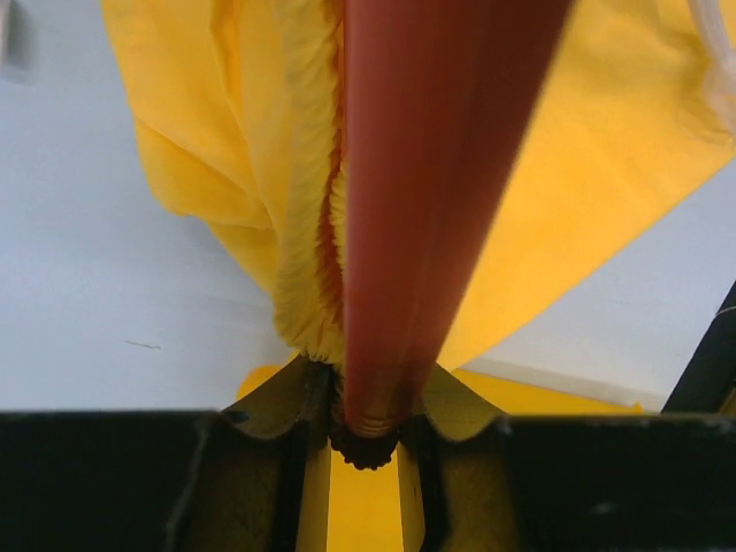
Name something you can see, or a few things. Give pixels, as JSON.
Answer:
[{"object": "hanger", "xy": [437, 173]}]

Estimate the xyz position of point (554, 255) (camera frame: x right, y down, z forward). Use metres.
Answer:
(0.082, -0.011, 0.201)

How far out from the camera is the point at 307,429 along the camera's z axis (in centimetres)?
6.9

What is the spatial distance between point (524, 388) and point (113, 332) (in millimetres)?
260

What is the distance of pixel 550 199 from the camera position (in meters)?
0.193

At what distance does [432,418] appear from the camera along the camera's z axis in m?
0.074

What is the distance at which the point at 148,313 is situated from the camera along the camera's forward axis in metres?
0.280

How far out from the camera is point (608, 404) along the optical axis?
24.5cm

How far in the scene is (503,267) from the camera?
0.670 ft

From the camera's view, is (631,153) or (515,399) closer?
(631,153)

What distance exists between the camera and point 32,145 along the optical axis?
242 mm

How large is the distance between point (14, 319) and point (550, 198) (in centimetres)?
34.7

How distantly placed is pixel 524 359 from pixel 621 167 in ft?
0.362

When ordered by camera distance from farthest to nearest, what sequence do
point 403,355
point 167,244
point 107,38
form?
point 167,244 > point 107,38 > point 403,355

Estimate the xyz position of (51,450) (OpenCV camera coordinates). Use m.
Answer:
(-0.024, 0.013, 0.033)

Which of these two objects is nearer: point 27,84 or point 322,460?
point 322,460

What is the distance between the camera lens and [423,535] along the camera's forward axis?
0.076 m

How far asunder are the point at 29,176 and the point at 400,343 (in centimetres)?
28.0
